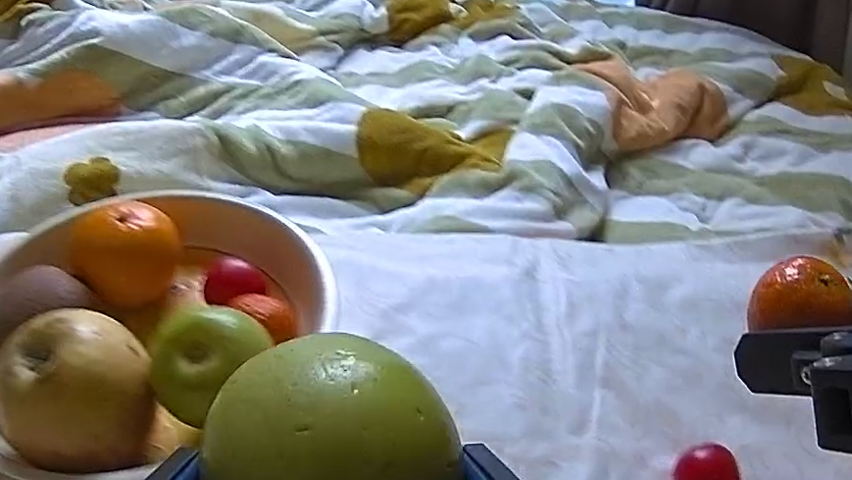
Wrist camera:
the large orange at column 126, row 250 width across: 58 mm.
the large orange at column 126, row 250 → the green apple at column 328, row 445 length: 253 mm.
